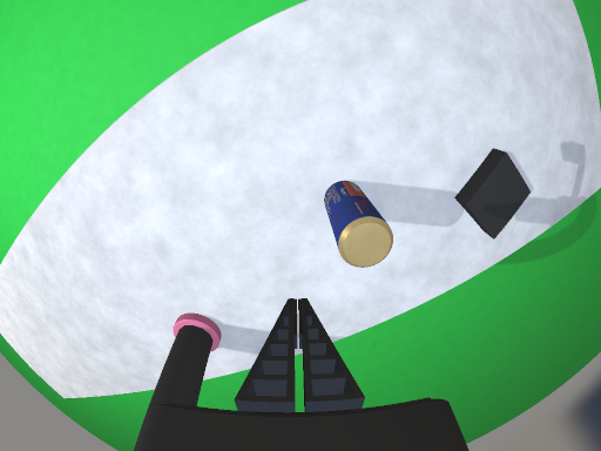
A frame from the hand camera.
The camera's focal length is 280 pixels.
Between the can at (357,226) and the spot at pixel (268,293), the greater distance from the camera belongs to the spot at pixel (268,293).
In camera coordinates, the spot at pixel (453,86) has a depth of 12.0 in.
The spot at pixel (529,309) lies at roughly 56.5 in from the camera.
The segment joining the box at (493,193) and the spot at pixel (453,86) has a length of 6.4 in.
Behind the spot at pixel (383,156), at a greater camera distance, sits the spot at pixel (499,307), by 41.0 in.
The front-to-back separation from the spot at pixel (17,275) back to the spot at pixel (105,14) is 11.3 in.
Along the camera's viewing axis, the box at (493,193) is 13.1 in out.
